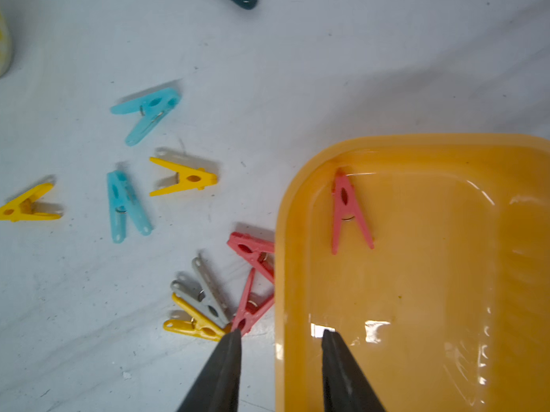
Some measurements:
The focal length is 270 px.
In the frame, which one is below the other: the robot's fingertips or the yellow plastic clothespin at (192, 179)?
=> The robot's fingertips.
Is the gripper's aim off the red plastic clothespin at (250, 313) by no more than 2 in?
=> No.
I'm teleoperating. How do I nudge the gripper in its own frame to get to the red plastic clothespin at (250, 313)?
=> 1.1 in to the left, 3.2 in down, 3.4 in forward.
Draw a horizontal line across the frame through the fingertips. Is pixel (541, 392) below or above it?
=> Below.
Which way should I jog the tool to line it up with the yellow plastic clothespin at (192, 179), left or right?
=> Left.
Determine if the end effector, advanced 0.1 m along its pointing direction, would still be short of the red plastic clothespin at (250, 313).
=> No.
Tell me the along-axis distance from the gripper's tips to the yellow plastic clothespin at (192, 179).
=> 5.1 in.
